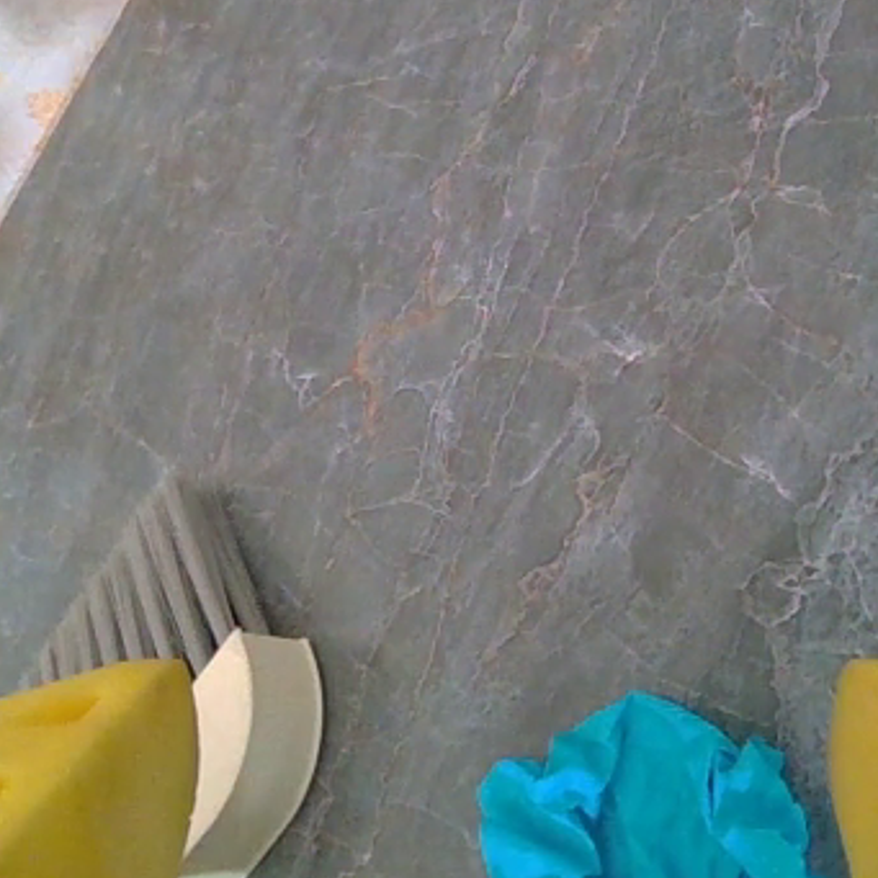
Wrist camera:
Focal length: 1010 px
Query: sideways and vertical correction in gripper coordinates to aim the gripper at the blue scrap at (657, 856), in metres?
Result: right by 0.023 metres and down by 0.074 metres
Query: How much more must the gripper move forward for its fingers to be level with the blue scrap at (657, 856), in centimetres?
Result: approx. 4.0 centimetres
